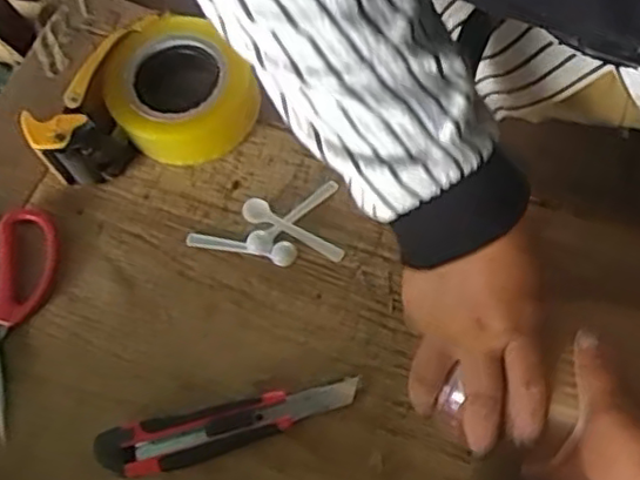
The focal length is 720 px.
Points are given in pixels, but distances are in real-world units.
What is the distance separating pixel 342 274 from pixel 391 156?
23.2cm

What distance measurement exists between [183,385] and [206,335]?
43mm

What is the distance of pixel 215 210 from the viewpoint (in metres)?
0.64

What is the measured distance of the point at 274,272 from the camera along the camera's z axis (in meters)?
0.60

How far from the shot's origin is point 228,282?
0.60m

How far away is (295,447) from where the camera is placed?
0.53 metres

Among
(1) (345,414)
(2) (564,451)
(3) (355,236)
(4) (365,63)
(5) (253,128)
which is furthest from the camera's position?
(5) (253,128)

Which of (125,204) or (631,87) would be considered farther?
(125,204)

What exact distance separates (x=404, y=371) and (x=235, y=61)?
0.29 meters

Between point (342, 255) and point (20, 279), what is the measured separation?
254 millimetres

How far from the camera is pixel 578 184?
602 millimetres

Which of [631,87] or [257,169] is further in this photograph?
[257,169]

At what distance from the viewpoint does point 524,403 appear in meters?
0.41

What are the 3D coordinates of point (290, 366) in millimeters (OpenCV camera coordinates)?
(-21, 97, 556)

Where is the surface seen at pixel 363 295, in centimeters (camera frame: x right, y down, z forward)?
(3.6, 4.5, 58.0)

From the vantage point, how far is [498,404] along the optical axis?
0.41 meters

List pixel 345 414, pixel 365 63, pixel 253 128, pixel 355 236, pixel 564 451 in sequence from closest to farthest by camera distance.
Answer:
pixel 365 63 → pixel 564 451 → pixel 345 414 → pixel 355 236 → pixel 253 128

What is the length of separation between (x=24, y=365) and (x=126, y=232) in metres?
0.13

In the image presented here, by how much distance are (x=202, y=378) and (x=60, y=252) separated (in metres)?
0.17

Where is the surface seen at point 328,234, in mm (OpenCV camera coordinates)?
(8, -4, 612)

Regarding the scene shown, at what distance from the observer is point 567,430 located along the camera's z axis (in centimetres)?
41.2

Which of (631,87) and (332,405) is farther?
(332,405)

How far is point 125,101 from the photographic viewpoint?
2.136 ft
